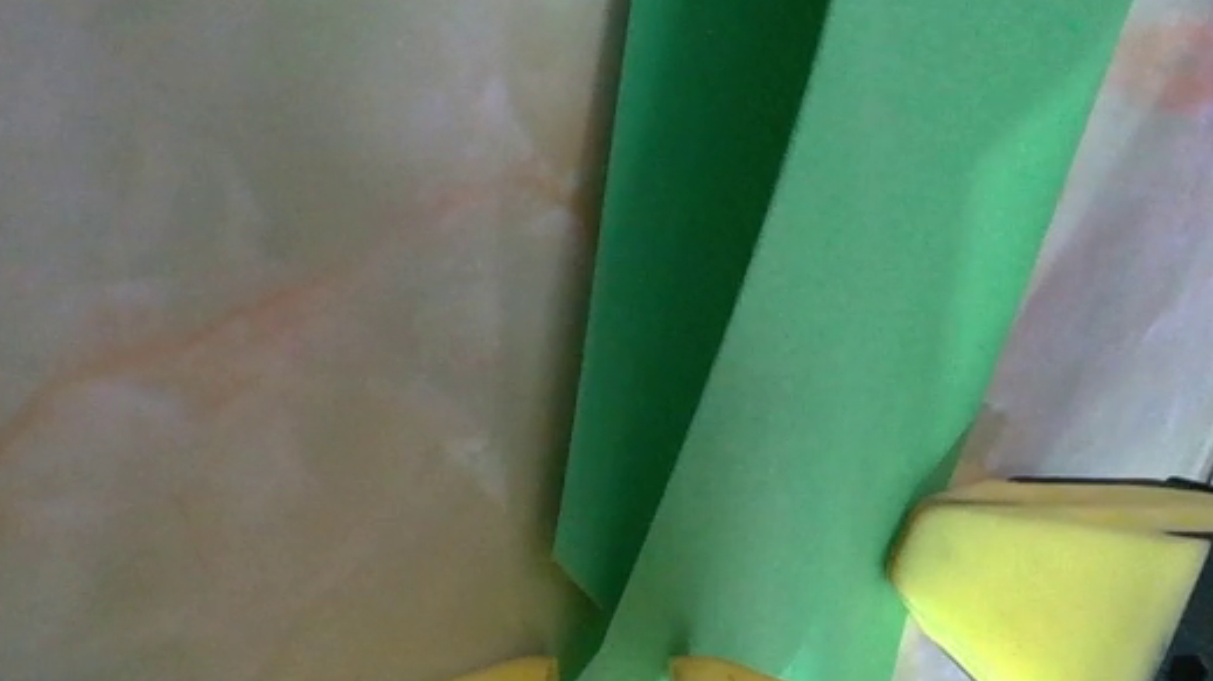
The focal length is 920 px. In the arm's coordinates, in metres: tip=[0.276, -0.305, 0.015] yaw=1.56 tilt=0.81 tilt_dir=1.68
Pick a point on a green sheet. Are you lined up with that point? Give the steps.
Green sheet: at (906, 262)
Going straight down, the gripper lands at: (606, 638)
Offset right in the image ~ 0.052 m
Offset up in the image ~ 0.031 m
Image right, in the arm's axes = (cos(yaw), sin(yaw)) = (cos(1.56), sin(1.56)) = (0.011, 1.000)
Image up, in the arm's axes = (-sin(yaw), cos(yaw)) = (-1.000, 0.011)
Move = offset right * image right + offset up * image up = 0.052 * (0.011, 1.000) + 0.031 * (-1.000, 0.011) = (-0.030, 0.052) m
Goal = tip + move = (0.276, -0.305) + (-0.030, 0.052) = (0.246, -0.253) m
Length of the move = sqrt((-0.030)**2 + 0.052**2) = 0.060 m
Lined up (within 0.02 m)? 0.060 >= 0.02, so no
